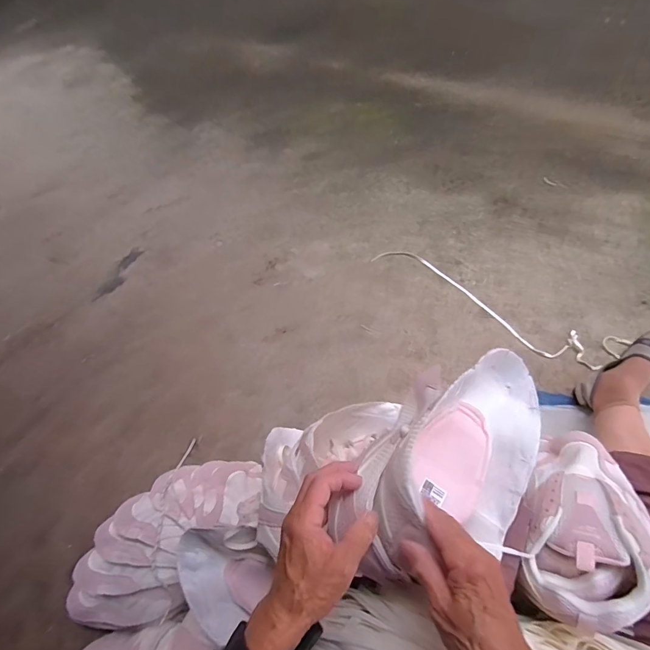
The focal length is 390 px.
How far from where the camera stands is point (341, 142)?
4.798ft

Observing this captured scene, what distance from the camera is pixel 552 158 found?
124.1 cm

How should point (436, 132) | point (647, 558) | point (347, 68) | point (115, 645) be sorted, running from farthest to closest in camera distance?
point (347, 68) > point (436, 132) > point (115, 645) > point (647, 558)

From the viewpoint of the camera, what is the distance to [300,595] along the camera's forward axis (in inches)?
11.63

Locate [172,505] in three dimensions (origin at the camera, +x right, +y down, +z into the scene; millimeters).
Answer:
(-274, 330, 704)

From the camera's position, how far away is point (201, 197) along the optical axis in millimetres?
1375

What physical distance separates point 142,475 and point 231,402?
24.5 centimetres

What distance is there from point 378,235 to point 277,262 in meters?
0.315

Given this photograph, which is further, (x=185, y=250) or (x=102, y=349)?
(x=185, y=250)

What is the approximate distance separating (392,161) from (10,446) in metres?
1.385

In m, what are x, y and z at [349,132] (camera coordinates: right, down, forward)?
(0.101, -0.723, 1.507)

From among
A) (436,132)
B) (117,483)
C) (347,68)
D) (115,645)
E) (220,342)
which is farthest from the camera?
(347,68)

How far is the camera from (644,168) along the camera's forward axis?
3.831ft

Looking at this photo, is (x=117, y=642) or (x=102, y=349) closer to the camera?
(x=117, y=642)

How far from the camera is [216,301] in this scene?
112.6 centimetres

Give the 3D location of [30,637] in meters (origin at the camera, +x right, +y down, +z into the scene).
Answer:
(-0.577, 0.618, 0.765)

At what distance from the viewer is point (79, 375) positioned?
1.079m

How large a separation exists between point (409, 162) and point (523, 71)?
36.50 inches

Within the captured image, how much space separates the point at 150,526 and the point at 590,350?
997 millimetres

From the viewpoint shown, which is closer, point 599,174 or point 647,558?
point 647,558

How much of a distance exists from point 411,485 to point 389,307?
746 millimetres

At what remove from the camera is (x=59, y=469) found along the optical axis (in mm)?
948

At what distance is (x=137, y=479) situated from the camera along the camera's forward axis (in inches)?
34.33
